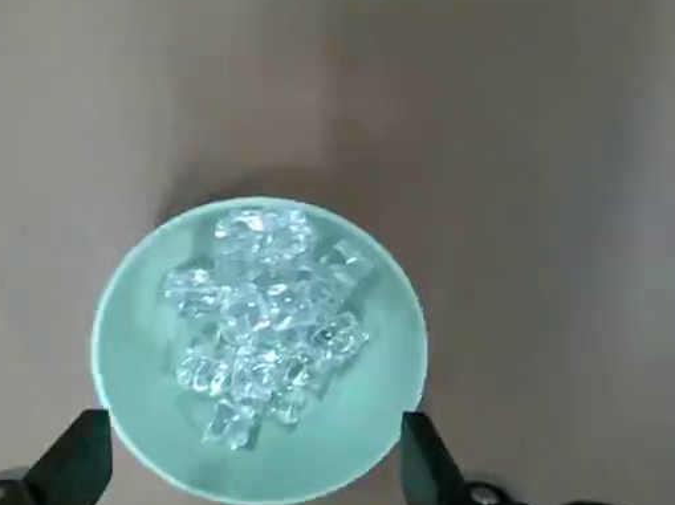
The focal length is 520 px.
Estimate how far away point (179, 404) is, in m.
0.24
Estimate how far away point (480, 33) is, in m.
0.23
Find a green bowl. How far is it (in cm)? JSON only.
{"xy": [191, 452], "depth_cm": 23.5}
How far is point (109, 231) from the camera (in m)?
0.24
